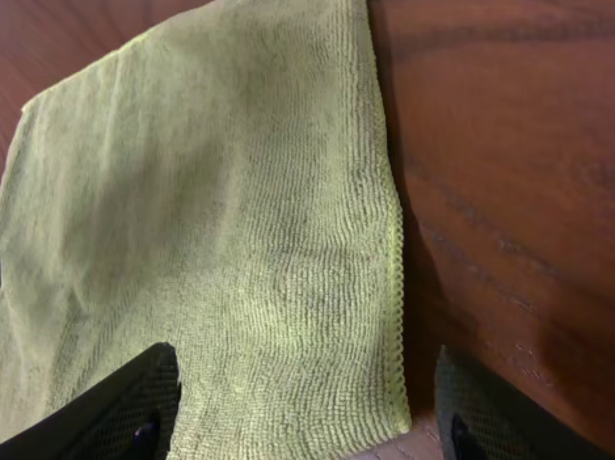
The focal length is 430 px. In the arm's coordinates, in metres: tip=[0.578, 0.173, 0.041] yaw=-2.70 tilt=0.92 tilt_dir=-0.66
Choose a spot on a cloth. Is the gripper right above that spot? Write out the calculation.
Cloth: pixel (194, 228)
Where the gripper would land: (373, 379)
Offset right in the image ≈ -0.086 m
Offset up in the image ≈ 0.065 m
Image right, in the arm's axes = (cos(yaw), sin(yaw)) = (cos(-2.70), sin(-2.70)) = (-0.904, -0.427)
Image up, in the arm's axes = (-sin(yaw), cos(yaw)) = (0.427, -0.904)
Move = offset right × image right + offset up × image up = -0.086 × (-0.904, -0.427) + 0.065 × (0.427, -0.904) = (0.105, -0.022) m
New position = tip + move = (0.578, 0.173) + (0.105, -0.022) = (0.683, 0.151) m
Distance to move = √(0.105² + (-0.022)²) = 0.107 m
Lined up (within 0.02 m)? 0.107 ≥ 0.02, so no
